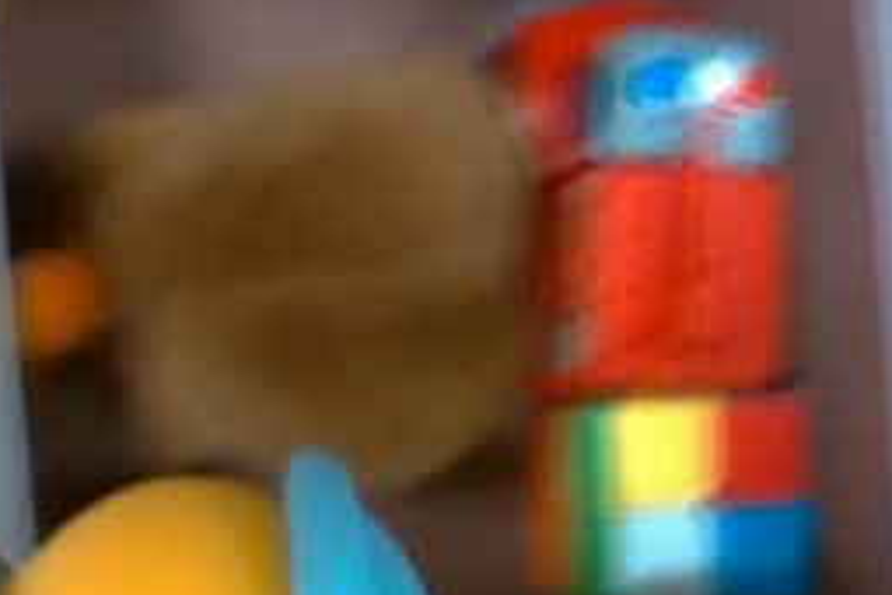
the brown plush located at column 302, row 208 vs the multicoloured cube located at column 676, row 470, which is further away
the multicoloured cube
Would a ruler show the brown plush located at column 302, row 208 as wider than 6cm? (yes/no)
yes
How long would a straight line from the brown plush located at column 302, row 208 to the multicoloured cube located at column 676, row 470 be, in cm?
11.0cm
